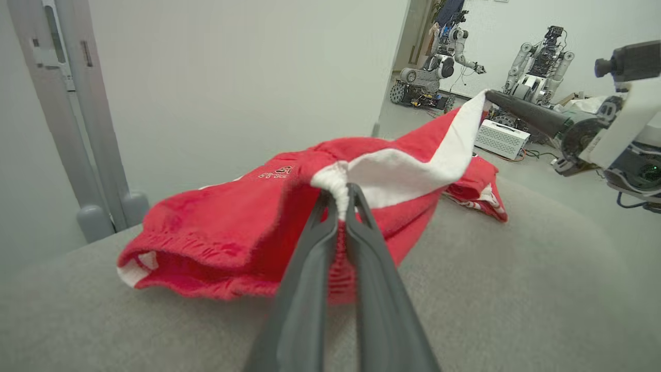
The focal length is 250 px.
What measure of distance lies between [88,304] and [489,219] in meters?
0.42

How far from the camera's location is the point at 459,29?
2.16 m

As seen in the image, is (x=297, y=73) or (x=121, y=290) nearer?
(x=121, y=290)

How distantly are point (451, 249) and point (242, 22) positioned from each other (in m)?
0.55

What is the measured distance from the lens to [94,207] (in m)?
0.43

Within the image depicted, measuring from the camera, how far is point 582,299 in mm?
247

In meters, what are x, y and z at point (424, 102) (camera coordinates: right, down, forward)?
(0.919, -0.734, 2.446)

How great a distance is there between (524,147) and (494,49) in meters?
1.42

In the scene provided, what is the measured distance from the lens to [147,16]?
1.251 ft

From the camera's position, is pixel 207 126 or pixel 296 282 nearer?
pixel 296 282

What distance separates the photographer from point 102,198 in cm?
44.1

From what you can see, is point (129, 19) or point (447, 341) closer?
point (447, 341)

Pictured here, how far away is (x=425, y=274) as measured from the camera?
0.23 meters

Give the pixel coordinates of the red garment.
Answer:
(222, 232)

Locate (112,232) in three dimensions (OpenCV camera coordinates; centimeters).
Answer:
(-41.7, 10.5, 46.5)

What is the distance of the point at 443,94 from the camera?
2391mm

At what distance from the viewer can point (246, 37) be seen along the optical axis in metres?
0.52

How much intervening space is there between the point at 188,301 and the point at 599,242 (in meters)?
0.54
